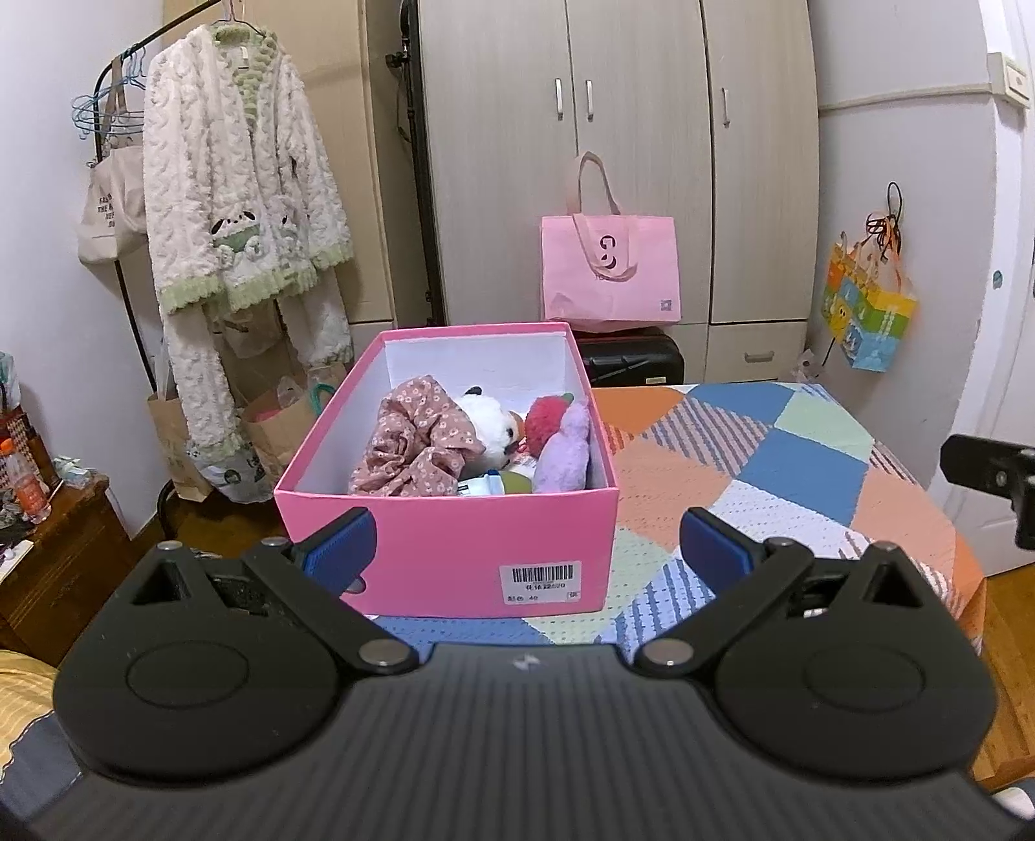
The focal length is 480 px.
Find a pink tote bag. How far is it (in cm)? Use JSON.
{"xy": [609, 270], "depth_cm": 105.4}
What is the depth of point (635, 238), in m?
1.048
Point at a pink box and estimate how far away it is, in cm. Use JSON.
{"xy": [444, 556], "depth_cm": 27.1}
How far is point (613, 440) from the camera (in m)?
0.500
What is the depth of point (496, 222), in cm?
110.7
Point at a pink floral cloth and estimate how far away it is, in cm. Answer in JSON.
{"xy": [422, 442], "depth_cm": 37.2}
